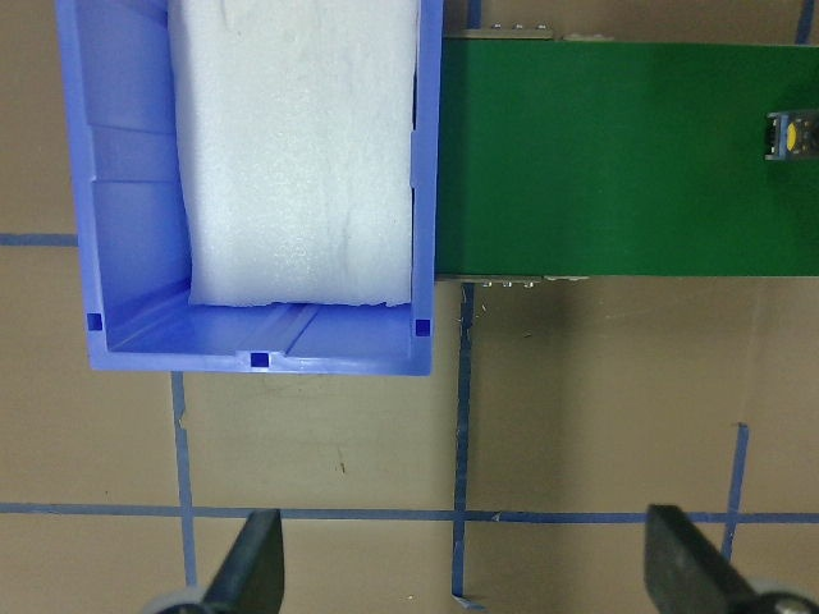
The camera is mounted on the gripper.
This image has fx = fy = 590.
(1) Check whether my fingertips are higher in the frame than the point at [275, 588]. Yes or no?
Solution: Yes.
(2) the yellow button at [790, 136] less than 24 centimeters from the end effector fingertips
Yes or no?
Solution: No.
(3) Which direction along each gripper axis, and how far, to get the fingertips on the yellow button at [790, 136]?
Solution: Right: 22.5 centimeters, up: 14.2 centimeters, forward: 23.4 centimeters.
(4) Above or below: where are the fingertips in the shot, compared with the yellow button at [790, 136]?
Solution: Below.
